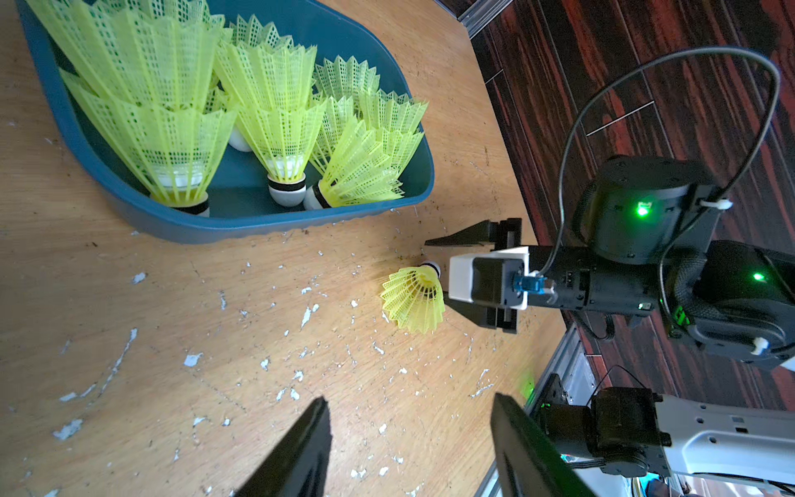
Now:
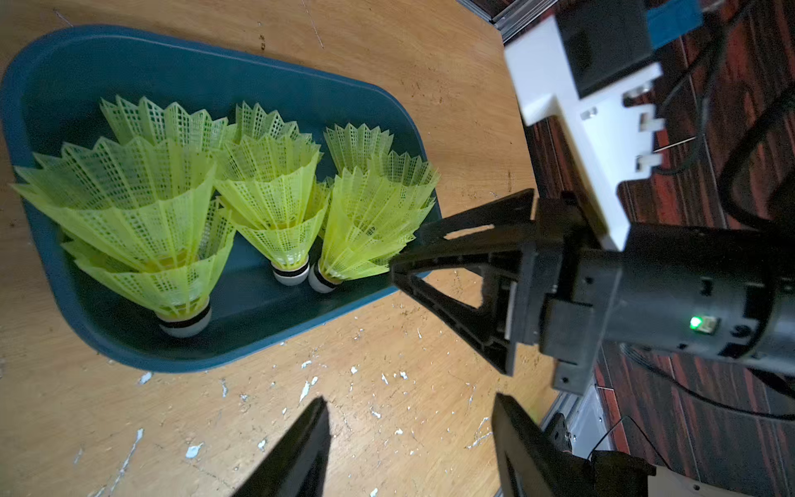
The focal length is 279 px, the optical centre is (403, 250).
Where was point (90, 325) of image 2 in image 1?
[92, 154]
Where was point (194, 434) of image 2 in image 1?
[192, 342]
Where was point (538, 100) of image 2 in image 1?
moved
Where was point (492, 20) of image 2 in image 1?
[458, 19]
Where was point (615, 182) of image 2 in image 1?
moved
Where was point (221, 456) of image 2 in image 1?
[222, 369]
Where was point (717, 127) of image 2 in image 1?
[663, 94]
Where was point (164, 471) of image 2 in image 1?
[161, 376]
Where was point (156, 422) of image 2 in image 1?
[151, 324]
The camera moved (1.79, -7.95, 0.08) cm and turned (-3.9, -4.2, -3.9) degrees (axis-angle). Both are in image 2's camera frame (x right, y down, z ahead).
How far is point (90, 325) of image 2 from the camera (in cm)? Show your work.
In image 1: (92, 154)
Lens distortion: small
With the camera's turn undone = (92, 154) rotated by (3.9, 4.2, 3.9) degrees = (134, 121)
Shift in y = 121 − 325 = -204 px
Pixels from centre = 121 − 250 = -129 px
Depth = (focal length × move down − pixels from centre × move ahead) / shift = (279 × (-7.95) − (-129) × 0.08) / (-204) = (-2218.05 − (-10.32)) / (-204) = -2207.73 / (-204) = 10.8 cm
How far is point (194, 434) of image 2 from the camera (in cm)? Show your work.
In image 1: (192, 342)
Lens distortion: small, but non-square pixels can throw off triangulation
Estimated depth ≈ 18.0 cm
